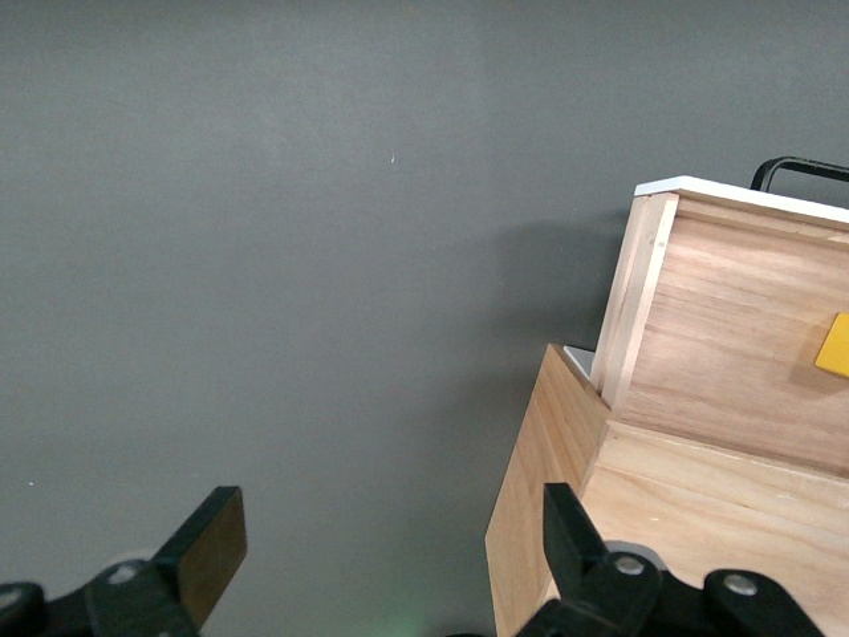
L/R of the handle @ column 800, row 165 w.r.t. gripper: right
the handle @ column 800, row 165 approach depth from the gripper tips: 22.8 cm
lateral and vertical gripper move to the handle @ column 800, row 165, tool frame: 28.5 cm to the right, 16.1 cm up
